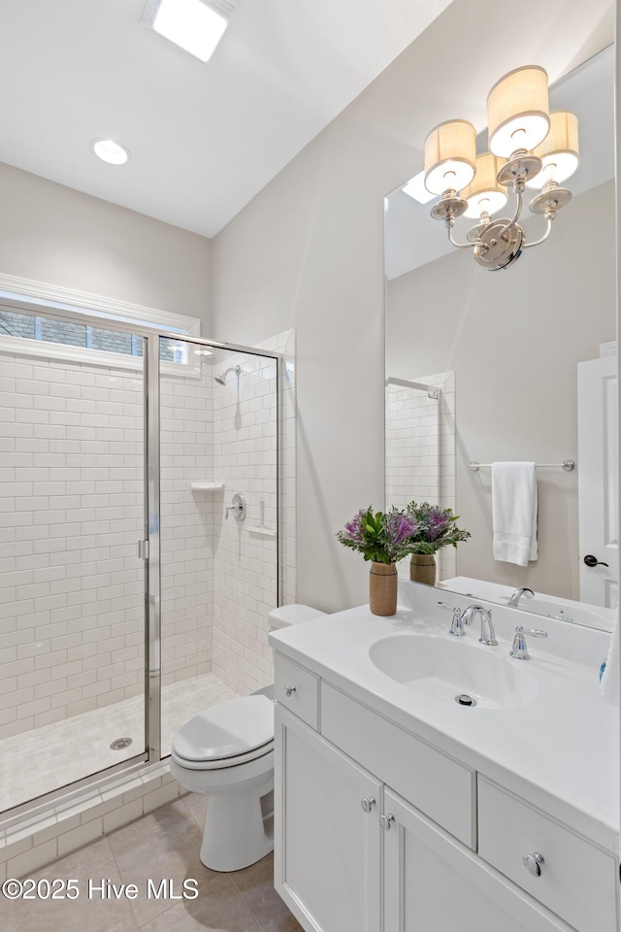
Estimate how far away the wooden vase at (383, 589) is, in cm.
143.7
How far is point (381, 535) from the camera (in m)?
1.462
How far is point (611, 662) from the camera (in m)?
0.800
